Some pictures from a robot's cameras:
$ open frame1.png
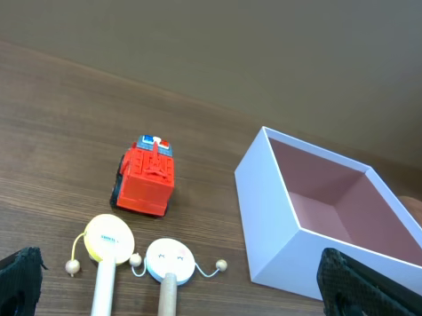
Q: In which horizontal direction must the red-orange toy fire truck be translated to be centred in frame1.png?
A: Right
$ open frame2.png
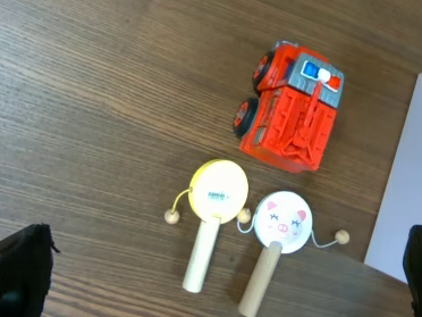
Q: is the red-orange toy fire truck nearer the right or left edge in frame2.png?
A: Right
